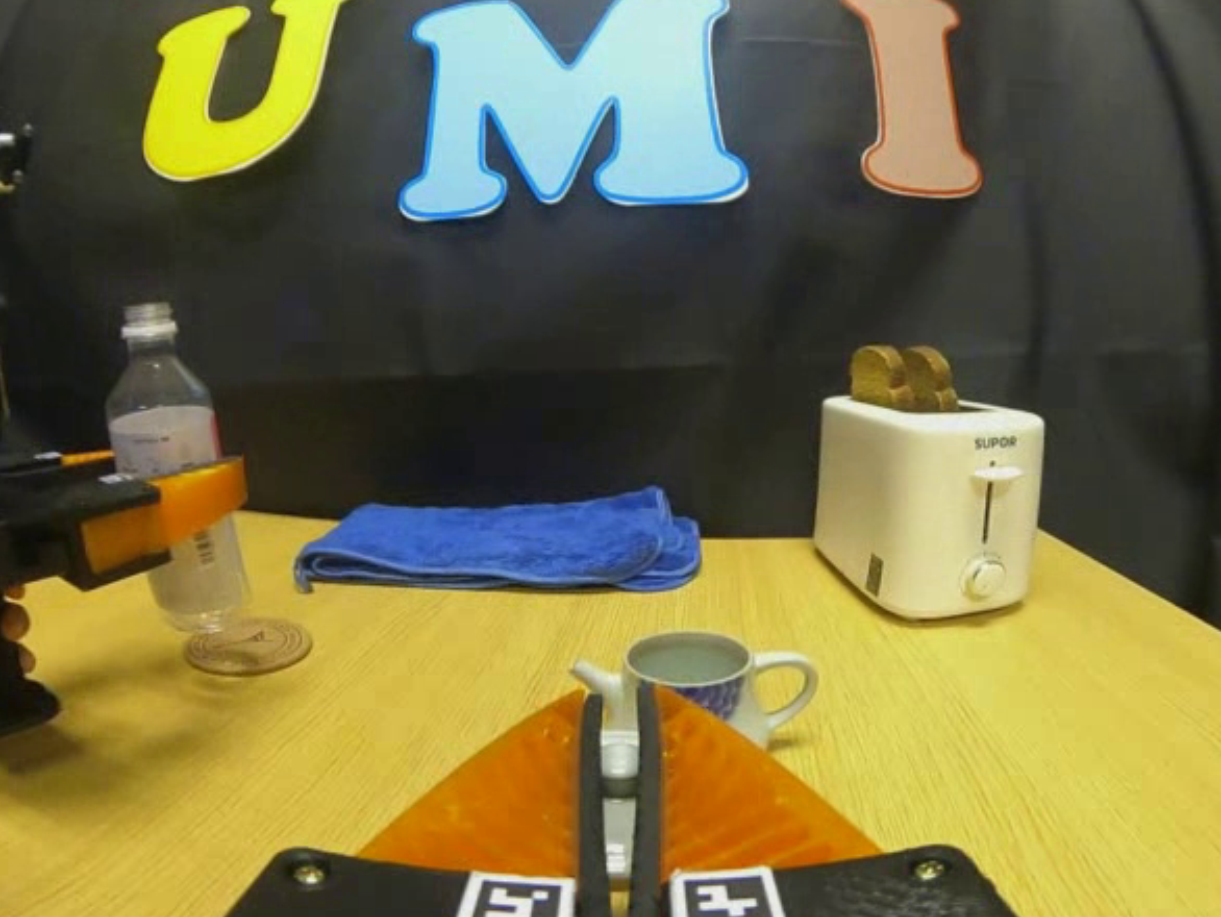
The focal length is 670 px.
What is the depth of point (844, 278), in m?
0.63
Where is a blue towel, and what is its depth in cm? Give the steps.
Location: (505, 544)
Endpoints: (317, 539), (699, 539)
Apparent size = 699 − 317 = 382 px
True size ≈ 35.1 cm
Depth = focal length × true size / apparent size = 670 × 35.1 / 382 = 61.6 cm
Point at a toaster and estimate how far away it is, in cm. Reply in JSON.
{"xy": [934, 499], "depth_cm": 41.0}
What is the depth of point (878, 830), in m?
0.22
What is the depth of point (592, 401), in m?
0.66
